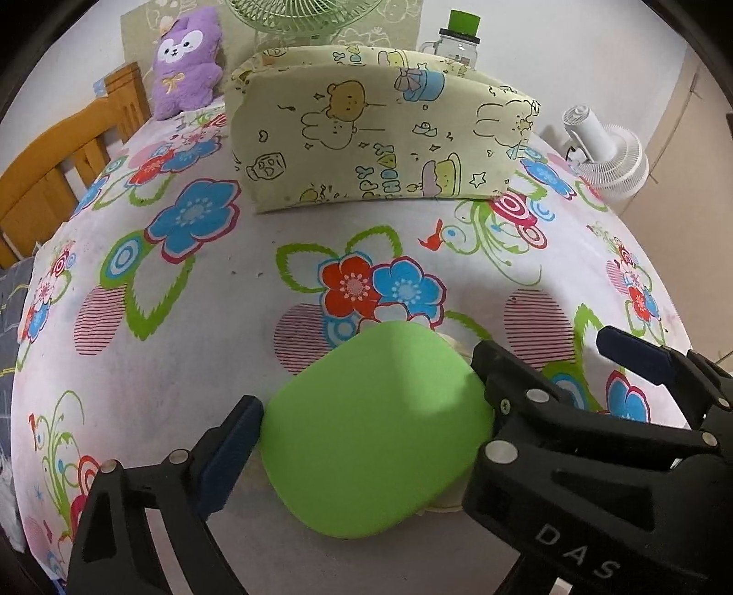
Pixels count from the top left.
Which of these is closer to the viewer: the tablecloth at (183,366) or the green lid at (376,430)? -> green lid
Work out how far pixel (260,530) is from the camera's viewpoint. In cm, please. -> 8.8
Compute the depth of pixel (168,237) in camera coordinates. In cm, please. -> 15.9
Distance of pixel (526,398) from the lens (cm)? -> 7.1
Say the depth of pixel (512,158). In cm, please. -> 16.3
30 centimeters — is pixel (483,95) closer than that to the camera? -> Yes
